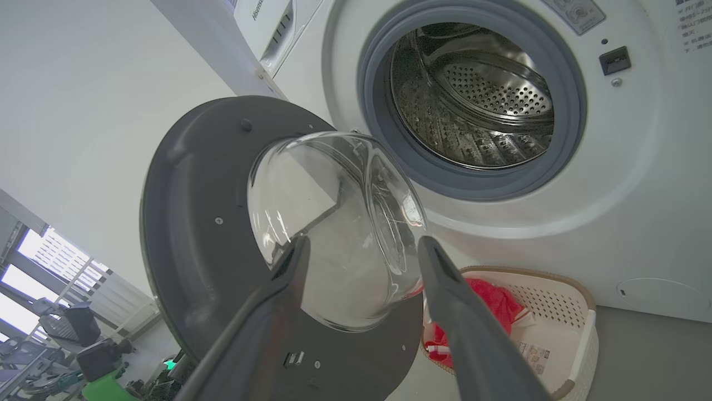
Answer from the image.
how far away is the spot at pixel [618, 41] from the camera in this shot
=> I'd estimate 8.7 inches.
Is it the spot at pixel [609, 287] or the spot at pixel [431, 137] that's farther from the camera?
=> The spot at pixel [431, 137] sits farther back.
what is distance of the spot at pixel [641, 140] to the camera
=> Somewhere near 10.3 inches.
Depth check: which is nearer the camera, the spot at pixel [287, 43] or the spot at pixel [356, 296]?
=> The nearer one is the spot at pixel [356, 296].
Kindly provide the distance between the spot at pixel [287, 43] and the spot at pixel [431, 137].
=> About 12.9 inches apart.
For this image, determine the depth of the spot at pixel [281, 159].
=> I'd say 11.4 inches.
